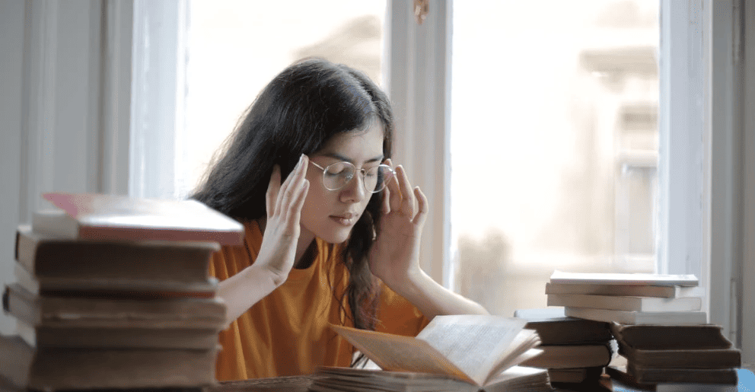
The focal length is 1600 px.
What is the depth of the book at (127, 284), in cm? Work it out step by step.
Endpoints: (16, 278), (216, 293)
Real size: about 23.5 cm
Size in pixels = sqrt((216 - 16)^2 + (293 - 278)^2) = 201 px
Distance = focal length * real size / size in pixels = 1600 * 23.5 / 201 = 187.1 cm
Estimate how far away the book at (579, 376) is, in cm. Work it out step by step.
Endpoints: (548, 374), (603, 372)
Real size: about 7.8 cm
Size in pixels = sqrt((603 - 548)^2 + (374 - 372)^2) = 55 px
Distance = focal length * real size / size in pixels = 1600 * 7.8 / 55 = 226.9 cm
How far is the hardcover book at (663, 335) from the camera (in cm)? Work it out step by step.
Endpoints: (614, 336), (725, 338)
Real size: about 15.5 cm
Size in pixels = sqrt((725 - 614)^2 + (338 - 336)^2) = 111 px
Distance = focal length * real size / size in pixels = 1600 * 15.5 / 111 = 223.4 cm
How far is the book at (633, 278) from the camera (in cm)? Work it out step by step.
Endpoints: (550, 277), (698, 281)
Real size: about 21.2 cm
Size in pixels = sqrt((698 - 550)^2 + (281 - 277)^2) = 148 px
Distance = focal length * real size / size in pixels = 1600 * 21.2 / 148 = 229.2 cm
